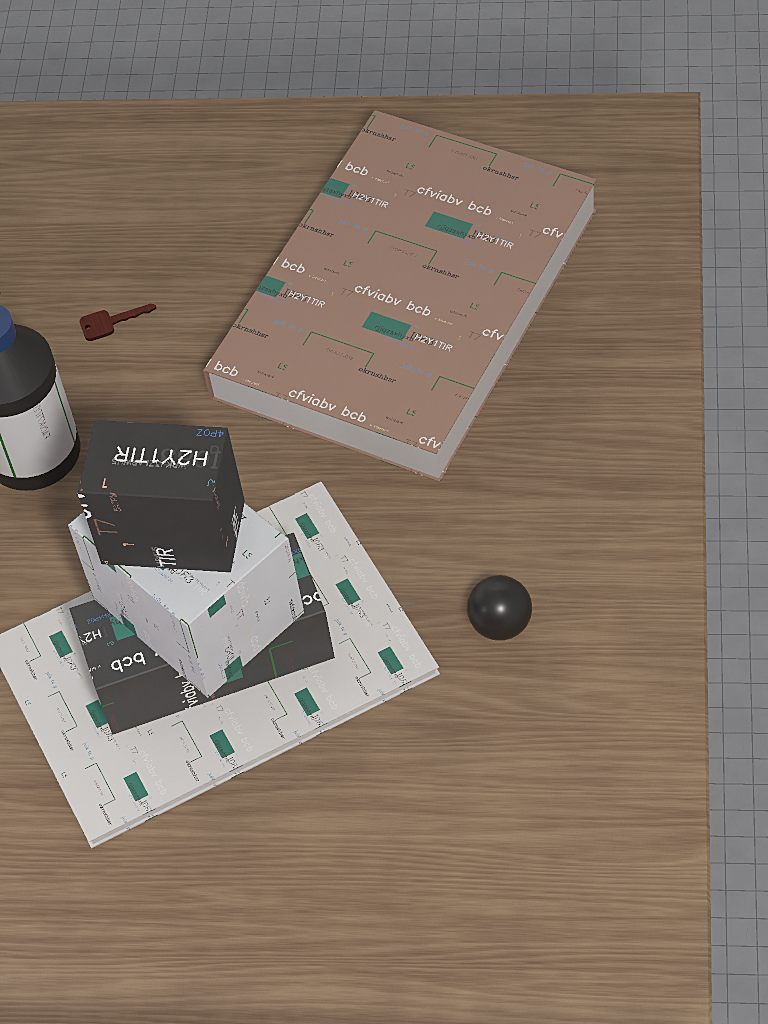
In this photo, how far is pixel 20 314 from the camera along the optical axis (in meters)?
1.656

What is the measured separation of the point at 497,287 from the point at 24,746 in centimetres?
43.2

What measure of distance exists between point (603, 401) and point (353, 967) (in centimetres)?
42.1

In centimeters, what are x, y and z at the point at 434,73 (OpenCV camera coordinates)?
(6.2, -53.9, 296.6)

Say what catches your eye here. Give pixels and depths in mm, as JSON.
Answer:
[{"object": "book", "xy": [403, 294], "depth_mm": 1596}, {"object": "ball", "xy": [499, 607], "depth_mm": 1448}]

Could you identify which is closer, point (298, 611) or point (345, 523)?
point (298, 611)

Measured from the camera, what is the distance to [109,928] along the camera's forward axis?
54.81 inches

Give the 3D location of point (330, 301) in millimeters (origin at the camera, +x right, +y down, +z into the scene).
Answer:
(-35, -139, 1598)

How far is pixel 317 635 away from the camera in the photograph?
144.2cm

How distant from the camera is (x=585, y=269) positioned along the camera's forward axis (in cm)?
163.6

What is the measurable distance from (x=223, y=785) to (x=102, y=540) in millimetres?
189

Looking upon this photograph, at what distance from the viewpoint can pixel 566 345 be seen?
160.1 centimetres

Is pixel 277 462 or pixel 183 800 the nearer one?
pixel 183 800

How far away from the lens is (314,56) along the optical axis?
9.843 feet

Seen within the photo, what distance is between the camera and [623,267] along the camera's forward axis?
1.634 m

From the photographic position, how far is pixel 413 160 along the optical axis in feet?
5.451

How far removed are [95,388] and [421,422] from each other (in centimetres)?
23.2
